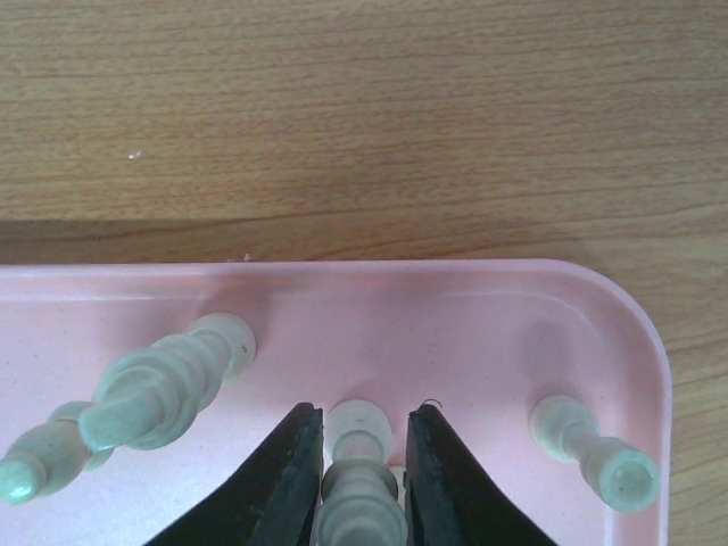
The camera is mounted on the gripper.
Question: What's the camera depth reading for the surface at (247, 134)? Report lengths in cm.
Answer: 12

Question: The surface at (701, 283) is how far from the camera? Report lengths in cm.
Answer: 12

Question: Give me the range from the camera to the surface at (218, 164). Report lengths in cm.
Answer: 12

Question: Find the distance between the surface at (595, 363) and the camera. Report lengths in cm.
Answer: 12

